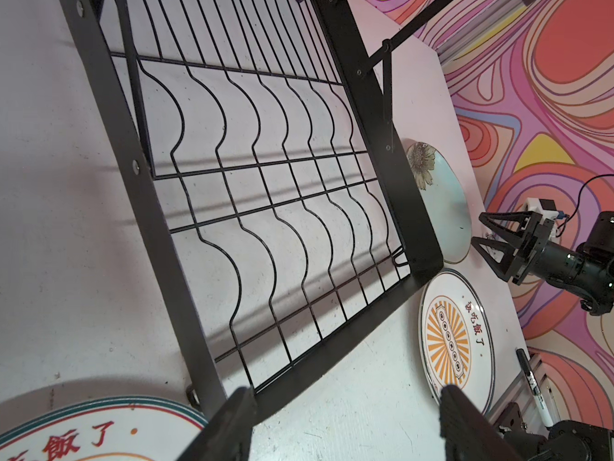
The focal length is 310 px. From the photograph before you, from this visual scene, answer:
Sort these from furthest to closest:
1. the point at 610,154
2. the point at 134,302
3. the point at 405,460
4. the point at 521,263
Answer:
the point at 610,154, the point at 521,263, the point at 405,460, the point at 134,302

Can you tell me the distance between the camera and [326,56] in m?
0.40

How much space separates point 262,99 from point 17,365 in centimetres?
25.1

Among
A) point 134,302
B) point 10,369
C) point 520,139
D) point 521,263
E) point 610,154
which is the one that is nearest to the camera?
point 10,369

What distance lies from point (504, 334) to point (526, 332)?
0.534 ft

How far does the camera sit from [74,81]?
0.790ft

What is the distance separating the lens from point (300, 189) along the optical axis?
0.31m

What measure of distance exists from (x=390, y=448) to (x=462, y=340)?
20.3cm

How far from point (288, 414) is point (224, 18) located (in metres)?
0.35

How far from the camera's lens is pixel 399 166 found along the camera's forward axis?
365mm

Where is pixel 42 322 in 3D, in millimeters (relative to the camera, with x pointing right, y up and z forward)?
(-149, -49, 198)

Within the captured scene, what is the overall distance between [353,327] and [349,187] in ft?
0.50

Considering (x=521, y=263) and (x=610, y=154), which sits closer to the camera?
(x=521, y=263)

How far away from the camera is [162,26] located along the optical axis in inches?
10.68

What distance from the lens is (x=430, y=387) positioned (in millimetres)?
369

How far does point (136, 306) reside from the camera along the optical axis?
0.23m

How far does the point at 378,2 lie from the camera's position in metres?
0.62

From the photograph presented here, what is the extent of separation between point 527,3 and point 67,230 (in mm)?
369

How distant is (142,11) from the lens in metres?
0.27

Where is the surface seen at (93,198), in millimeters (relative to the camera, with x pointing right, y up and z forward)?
(-141, 20, 228)

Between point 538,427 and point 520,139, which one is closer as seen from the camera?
point 538,427

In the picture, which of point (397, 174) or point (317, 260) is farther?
point (397, 174)

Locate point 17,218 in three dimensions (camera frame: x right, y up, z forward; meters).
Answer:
(-0.167, 0.006, 0.205)
